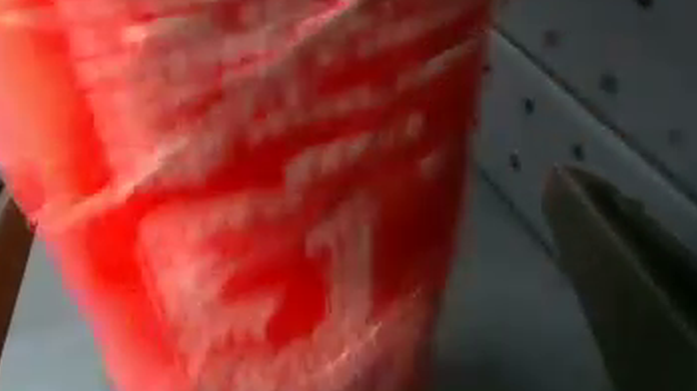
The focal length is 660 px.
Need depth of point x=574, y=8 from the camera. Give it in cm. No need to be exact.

20 centimetres

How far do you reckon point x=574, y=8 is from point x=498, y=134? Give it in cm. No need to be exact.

6 centimetres

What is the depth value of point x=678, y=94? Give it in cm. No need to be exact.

17 centimetres

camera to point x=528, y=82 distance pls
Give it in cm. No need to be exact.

23 centimetres

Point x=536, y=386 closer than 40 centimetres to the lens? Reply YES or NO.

YES

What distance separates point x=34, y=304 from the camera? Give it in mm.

229 millimetres

